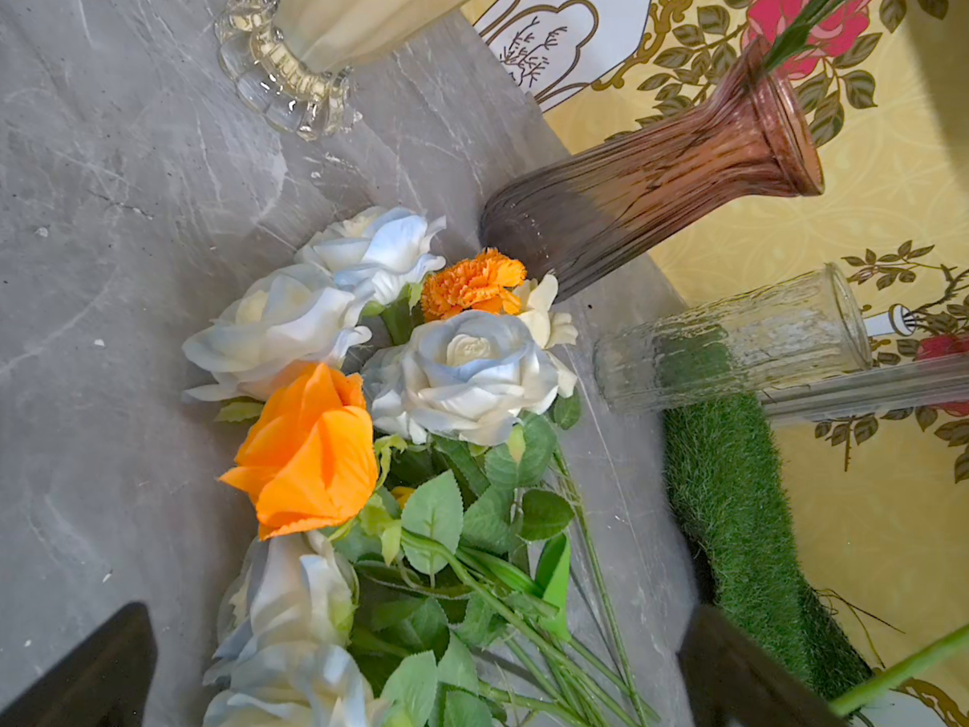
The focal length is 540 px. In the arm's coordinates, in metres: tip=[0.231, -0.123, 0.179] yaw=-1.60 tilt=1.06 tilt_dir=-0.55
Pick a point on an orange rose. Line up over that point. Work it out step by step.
Orange rose: at (306, 467)
Going straight down, the gripper lands at: (122, 597)
Error right in the image: about 0.034 m
Error up in the image: about 0.043 m
Image right, in the arm's axes = (cos(yaw), sin(yaw)) = (cos(-1.60), sin(-1.60)) = (-0.029, -1.000)
Image up, in the arm's axes = (-sin(yaw), cos(yaw)) = (1.000, -0.029)
Move = error right * image right + error up * image up = 0.034 * (-0.029, -1.000) + 0.043 * (1.000, -0.029) = (0.042, -0.035) m
Goal = tip + move = (0.231, -0.123) + (0.042, -0.035) = (0.273, -0.158) m
Distance to move = sqrt(0.042^2 + (-0.035)^2) = 0.055 m
Lined up before moving (within 0.02 m)? 0.055 >= 0.02, so no
